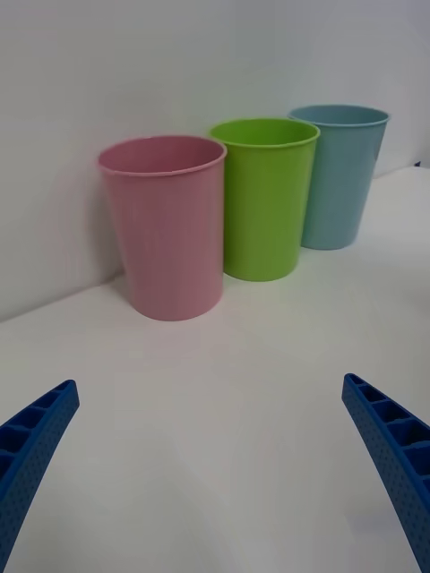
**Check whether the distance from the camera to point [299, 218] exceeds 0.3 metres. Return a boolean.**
true

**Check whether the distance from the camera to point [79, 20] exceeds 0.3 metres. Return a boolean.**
true

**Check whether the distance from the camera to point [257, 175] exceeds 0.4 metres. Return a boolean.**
true

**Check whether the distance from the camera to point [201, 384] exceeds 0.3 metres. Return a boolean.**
true

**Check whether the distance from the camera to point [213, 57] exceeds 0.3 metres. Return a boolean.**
true

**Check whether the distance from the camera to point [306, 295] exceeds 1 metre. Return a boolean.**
false

